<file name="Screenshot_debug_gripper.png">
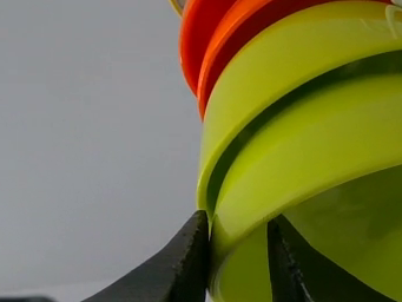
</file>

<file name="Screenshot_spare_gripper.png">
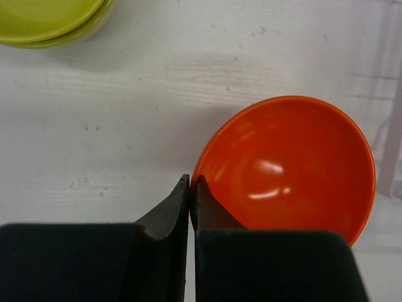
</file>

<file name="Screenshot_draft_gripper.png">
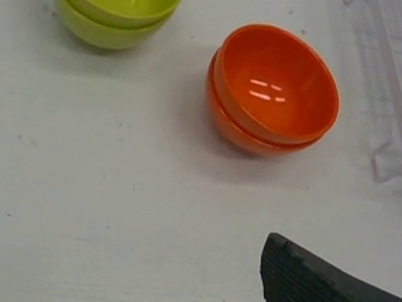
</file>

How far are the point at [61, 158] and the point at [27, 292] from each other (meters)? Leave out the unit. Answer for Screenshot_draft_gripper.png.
0.11
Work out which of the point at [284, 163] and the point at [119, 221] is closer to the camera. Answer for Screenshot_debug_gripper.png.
point at [284, 163]
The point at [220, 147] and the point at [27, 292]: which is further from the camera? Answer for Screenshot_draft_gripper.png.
point at [220, 147]
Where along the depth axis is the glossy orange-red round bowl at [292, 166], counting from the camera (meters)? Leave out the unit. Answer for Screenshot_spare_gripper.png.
0.17
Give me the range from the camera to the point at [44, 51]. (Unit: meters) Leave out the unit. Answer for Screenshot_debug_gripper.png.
0.56
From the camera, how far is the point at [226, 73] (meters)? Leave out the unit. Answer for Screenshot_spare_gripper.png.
0.22
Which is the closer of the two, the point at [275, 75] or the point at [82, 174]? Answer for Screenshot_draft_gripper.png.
point at [82, 174]
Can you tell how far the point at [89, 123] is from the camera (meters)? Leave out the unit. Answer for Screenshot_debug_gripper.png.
0.64
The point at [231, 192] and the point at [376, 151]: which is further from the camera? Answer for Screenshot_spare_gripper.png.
point at [376, 151]
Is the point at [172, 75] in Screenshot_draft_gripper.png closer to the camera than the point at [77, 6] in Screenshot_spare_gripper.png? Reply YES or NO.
NO
